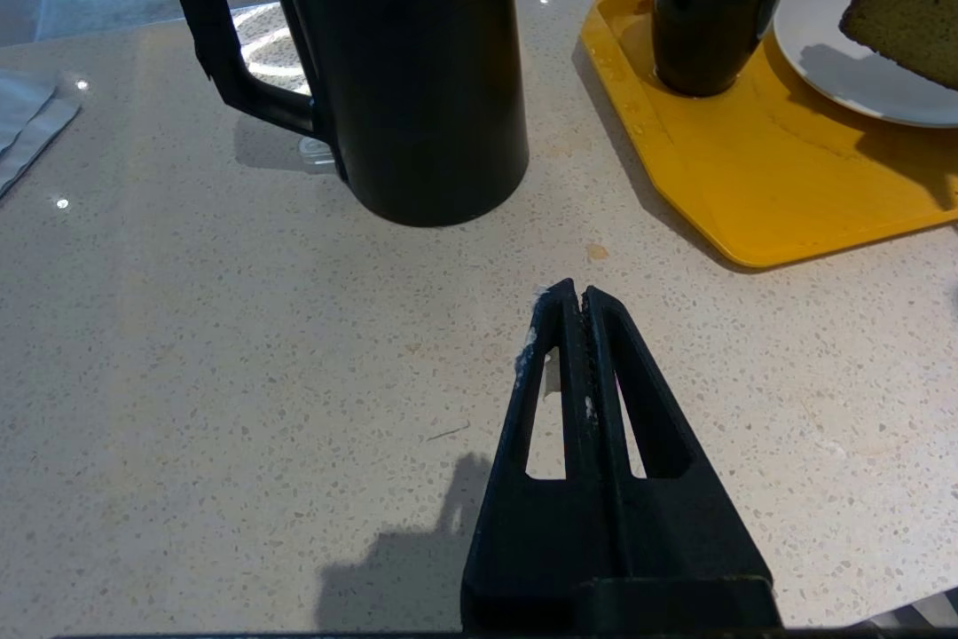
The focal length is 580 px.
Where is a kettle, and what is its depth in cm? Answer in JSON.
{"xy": [419, 106], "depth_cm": 31.4}
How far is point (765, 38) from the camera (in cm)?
48.7
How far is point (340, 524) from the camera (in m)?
0.299
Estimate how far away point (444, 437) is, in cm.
32.2
